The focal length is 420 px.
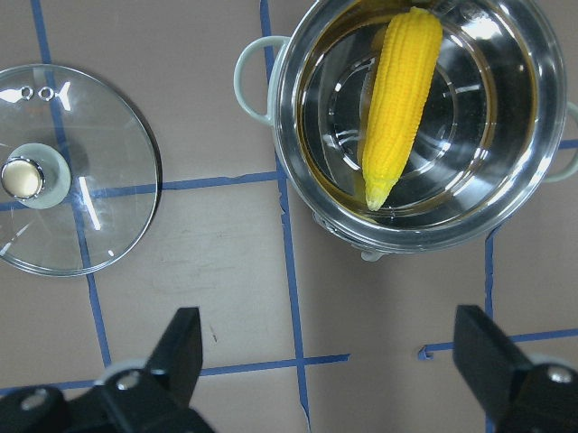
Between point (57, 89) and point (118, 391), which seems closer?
point (118, 391)

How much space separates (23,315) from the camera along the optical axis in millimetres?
511

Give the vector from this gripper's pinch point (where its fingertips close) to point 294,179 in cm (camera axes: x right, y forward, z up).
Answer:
(-1.3, 19.1, 6.8)

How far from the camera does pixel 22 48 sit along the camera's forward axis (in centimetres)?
44.9

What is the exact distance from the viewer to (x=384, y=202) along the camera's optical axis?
0.446 m

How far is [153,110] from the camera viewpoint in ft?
1.531

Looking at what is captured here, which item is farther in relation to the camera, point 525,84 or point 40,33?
point 40,33

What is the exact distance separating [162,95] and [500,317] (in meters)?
0.484

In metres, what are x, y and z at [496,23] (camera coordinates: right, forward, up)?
(0.168, 0.355, 0.162)

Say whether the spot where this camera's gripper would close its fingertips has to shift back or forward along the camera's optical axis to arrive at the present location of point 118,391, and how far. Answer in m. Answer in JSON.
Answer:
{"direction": "back", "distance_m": 0.064}

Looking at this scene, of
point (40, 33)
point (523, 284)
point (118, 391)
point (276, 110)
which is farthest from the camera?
point (523, 284)

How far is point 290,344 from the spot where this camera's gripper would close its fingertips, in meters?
0.389

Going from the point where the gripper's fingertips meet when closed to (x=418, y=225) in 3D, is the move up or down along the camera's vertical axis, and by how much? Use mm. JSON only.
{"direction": "up", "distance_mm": 30}

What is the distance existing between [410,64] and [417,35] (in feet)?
0.083

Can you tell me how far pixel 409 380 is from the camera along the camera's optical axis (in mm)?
543

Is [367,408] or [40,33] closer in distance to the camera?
[40,33]

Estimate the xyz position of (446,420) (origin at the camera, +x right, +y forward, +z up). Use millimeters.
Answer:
(198, 557, -273)

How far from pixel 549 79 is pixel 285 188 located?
0.274 metres

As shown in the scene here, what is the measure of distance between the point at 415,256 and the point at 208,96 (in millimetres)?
304

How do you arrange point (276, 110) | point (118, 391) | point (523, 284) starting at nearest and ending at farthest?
point (118, 391) → point (276, 110) → point (523, 284)

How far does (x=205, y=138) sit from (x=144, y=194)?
0.096 metres

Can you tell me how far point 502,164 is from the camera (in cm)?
38.5

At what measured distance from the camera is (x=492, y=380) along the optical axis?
0.116 meters

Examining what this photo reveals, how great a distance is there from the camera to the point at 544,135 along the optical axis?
0.353 metres

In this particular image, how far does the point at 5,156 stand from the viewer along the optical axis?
474 mm

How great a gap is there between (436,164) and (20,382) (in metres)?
0.570

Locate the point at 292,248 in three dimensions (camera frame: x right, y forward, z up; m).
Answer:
(-0.005, 0.503, -0.040)
